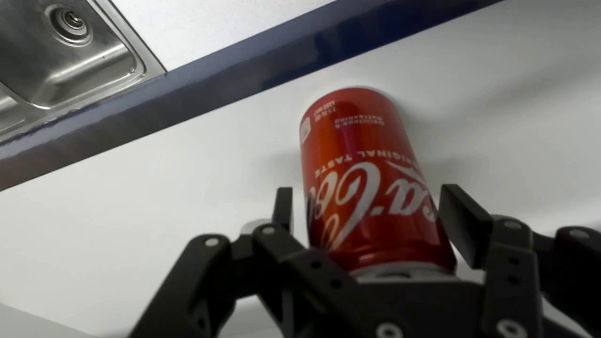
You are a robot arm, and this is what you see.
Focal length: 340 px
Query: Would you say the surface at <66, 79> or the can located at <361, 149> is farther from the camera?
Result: The surface at <66, 79> is deeper.
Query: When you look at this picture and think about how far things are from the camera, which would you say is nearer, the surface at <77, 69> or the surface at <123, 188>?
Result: Closer: the surface at <123, 188>
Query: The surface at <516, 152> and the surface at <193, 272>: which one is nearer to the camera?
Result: The closer one is the surface at <193, 272>.
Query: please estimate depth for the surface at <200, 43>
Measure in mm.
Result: It's 838 mm away.
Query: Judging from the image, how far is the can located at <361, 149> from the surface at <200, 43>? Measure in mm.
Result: I'd say 797 mm.
